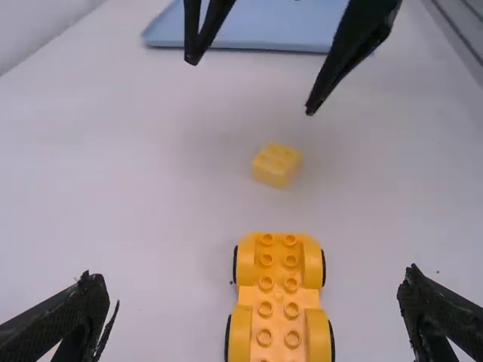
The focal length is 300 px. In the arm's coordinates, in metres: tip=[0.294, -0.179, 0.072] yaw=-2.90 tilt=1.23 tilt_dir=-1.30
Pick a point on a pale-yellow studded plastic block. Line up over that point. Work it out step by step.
Pale-yellow studded plastic block: at (279, 323)
Spot straight below the gripper: (264, 360)
Offset right in the image ≈ 0.010 m
Offset up in the image ≈ 0.019 m
Image right, in the arm's axes = (cos(yaw), sin(yaw)) = (cos(-2.90), sin(-2.90)) = (-0.971, -0.239)
Image up, in the arm's axes = (-sin(yaw), cos(yaw)) = (0.239, -0.971)
Move = offset right * image right + offset up * image up = 0.010 * (-0.971, -0.239) + 0.019 * (0.239, -0.971) = (-0.005, -0.021) m
New position = tip + move = (0.294, -0.179) + (-0.005, -0.021) = (0.289, -0.200) m
Distance to move = sqrt((-0.005)^2 + (-0.021)^2) = 0.022 m
Lined up before moving (within 0.02 m)? 0.022 >= 0.02, so no
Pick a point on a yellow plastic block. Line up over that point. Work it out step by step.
Yellow plastic block: at (277, 162)
Spot straight below the gripper: (264, 360)
Offset right in the image ≈ 0.018 m
Offset up in the image ≈ 0.154 m
Image right, in the arm's axes = (cos(yaw), sin(yaw)) = (cos(-2.90), sin(-2.90)) = (-0.971, -0.239)
Image up, in the arm's axes = (-sin(yaw), cos(yaw)) = (0.239, -0.971)
Move = offset right * image right + offset up * image up = 0.018 * (-0.971, -0.239) + 0.154 * (0.239, -0.971) = (0.019, -0.154) m
New position = tip + move = (0.294, -0.179) + (0.019, -0.154) = (0.313, -0.333) m
Distance to move = sqrt(0.019^2 + (-0.154)^2) = 0.155 m
Lined up before moving (within 0.02 m)? 0.155 >= 0.02, so no
